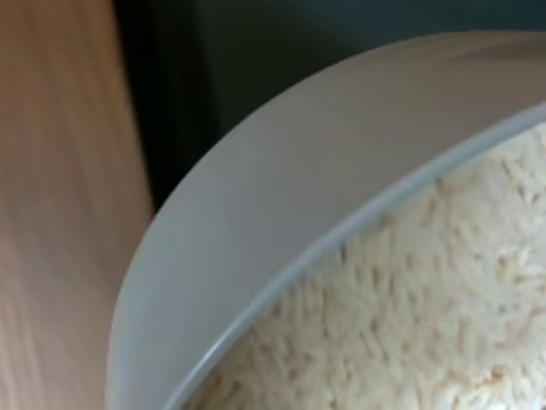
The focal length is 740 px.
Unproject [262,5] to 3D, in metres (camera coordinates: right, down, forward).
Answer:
(-0.005, -0.073, 0.280)

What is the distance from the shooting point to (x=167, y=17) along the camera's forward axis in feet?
0.92

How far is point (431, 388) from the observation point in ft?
0.44

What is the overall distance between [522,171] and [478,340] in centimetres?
3.0

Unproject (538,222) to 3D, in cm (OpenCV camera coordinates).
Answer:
(4.0, 0.3, 12.7)

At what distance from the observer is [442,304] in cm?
13.0

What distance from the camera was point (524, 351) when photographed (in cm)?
13.5

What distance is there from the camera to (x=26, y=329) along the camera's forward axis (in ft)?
0.92

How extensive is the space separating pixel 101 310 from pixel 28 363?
3.7cm

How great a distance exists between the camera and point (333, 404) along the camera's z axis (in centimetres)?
13.0

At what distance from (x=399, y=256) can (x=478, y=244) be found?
0.01 m

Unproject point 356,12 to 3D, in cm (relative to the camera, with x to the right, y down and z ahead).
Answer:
(2.8, -6.9, 28.0)

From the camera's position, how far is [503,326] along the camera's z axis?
133mm

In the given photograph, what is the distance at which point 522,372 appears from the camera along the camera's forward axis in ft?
0.45

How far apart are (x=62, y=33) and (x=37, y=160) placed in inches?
2.01

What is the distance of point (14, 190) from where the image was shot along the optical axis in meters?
0.28
